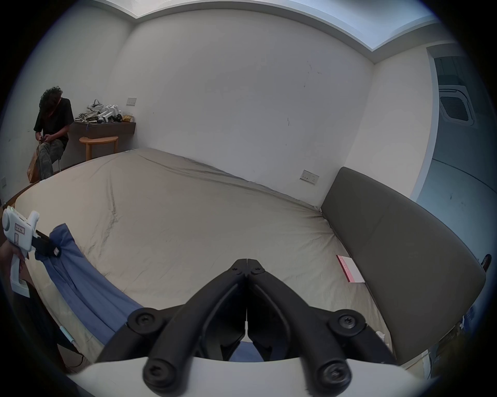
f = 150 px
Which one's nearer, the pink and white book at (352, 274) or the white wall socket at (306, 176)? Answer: The pink and white book
